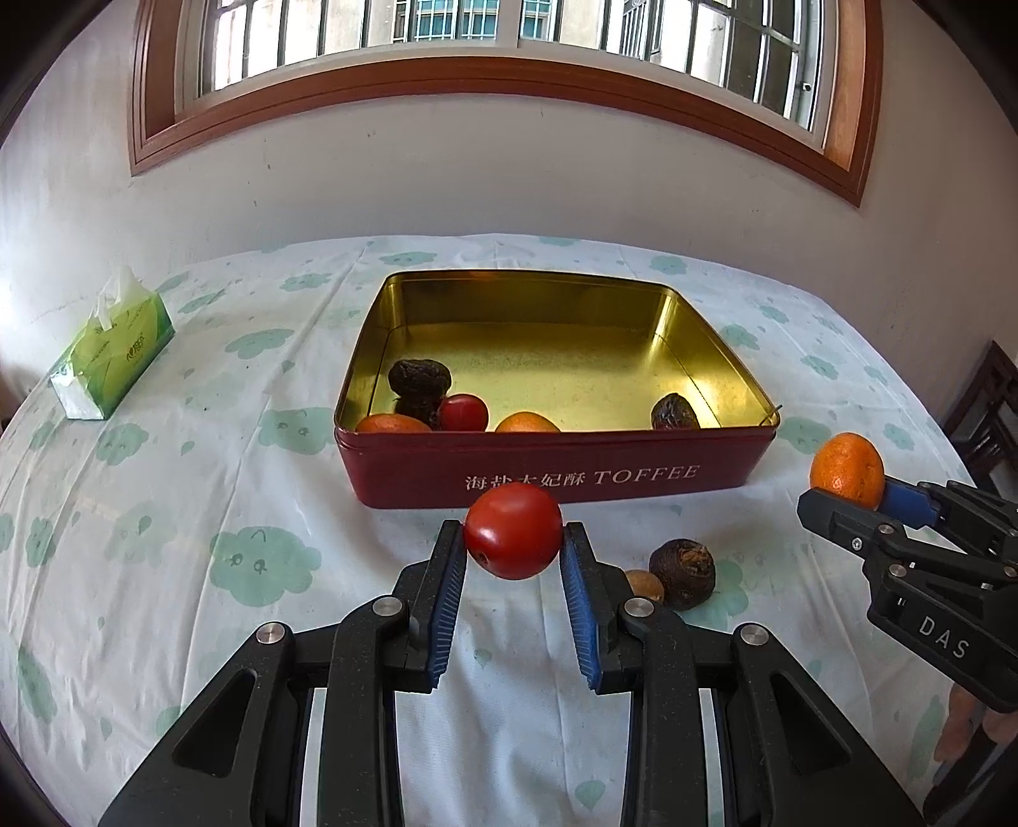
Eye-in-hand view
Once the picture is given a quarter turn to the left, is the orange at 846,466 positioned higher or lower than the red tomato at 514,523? higher
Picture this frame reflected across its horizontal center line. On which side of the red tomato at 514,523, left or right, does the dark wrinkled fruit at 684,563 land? right
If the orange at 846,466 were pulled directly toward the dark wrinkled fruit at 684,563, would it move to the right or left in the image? left
